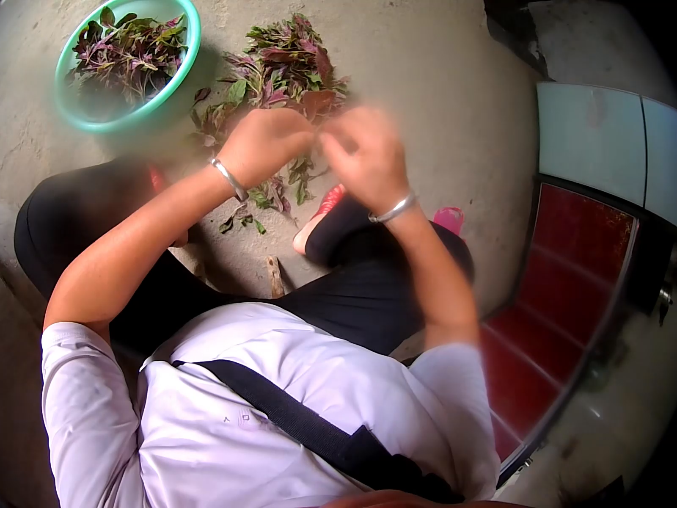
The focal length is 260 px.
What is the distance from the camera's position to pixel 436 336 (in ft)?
1.06

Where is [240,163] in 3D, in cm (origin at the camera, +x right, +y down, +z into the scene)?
(-8.3, -7.8, 20.2)

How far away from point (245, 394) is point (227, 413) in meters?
0.03

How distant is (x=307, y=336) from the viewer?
0.26m

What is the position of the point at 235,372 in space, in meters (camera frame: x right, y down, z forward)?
(-0.082, 0.098, 0.186)

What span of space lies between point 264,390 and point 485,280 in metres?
1.31

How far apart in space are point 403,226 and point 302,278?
1.749 ft

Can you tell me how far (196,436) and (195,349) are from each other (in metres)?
0.14

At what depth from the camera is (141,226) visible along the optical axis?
0.539 feet

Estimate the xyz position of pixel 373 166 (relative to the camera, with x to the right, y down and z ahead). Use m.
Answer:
(0.033, -0.081, 0.232)

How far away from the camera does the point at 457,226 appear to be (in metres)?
0.92

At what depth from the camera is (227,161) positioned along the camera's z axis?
0.20 m

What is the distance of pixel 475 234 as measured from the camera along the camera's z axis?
3.507 ft

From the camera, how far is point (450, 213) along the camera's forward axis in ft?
2.87

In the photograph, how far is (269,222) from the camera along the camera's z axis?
655 mm

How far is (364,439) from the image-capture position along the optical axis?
151 millimetres

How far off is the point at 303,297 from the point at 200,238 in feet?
1.13
